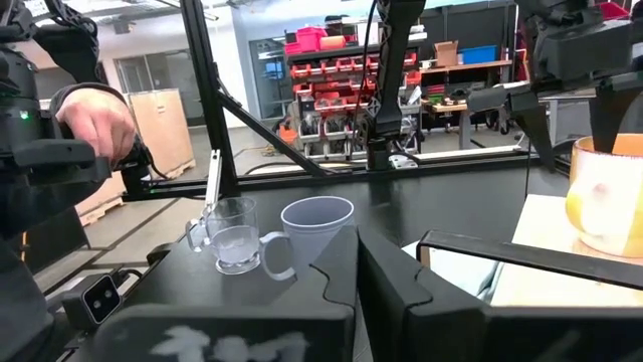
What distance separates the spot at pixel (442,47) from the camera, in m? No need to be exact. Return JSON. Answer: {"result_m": 3.46}
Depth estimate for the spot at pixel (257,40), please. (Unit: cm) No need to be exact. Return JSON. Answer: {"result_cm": 459}
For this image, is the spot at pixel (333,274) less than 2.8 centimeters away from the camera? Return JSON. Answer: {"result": false}
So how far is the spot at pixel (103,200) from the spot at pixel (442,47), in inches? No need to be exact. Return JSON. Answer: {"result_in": 144}
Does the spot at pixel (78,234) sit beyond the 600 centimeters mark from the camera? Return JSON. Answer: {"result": false}
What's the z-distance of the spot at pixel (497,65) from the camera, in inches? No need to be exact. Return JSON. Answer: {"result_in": 137}
